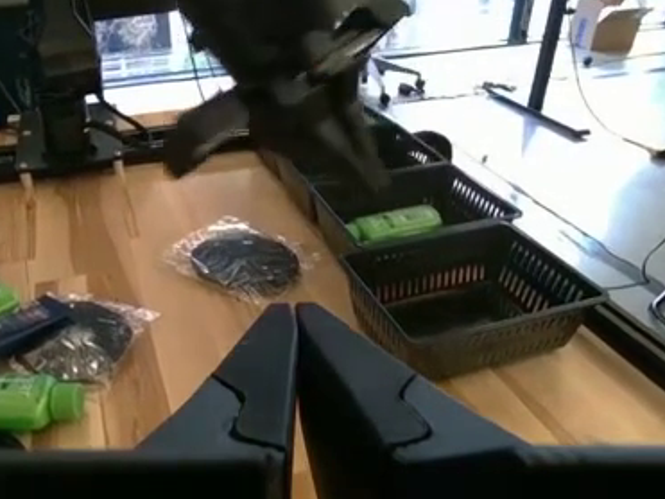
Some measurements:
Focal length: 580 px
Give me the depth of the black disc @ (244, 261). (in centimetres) 52.3
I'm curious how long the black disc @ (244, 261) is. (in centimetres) 9.9
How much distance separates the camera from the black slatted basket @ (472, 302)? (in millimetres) 474
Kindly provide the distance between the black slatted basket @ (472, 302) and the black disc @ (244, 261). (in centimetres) 19.5
